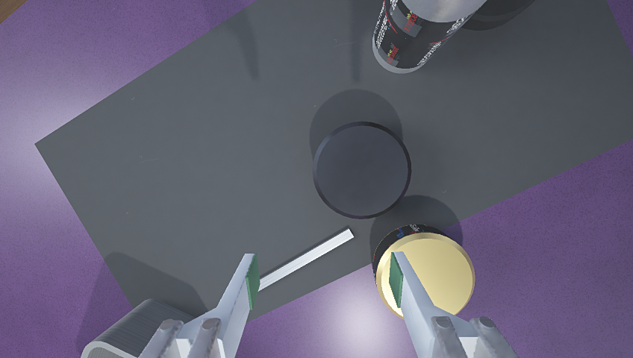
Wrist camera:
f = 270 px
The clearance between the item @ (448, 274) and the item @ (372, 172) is 3cm.
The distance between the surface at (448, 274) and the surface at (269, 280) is 17cm.
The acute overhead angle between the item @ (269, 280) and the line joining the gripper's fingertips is 31 deg.
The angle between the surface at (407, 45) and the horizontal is 90 deg.
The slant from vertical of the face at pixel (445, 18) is 0 deg.
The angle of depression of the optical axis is 82 deg.
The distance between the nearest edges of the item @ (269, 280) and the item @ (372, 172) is 2cm.
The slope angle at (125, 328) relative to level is 90 deg.
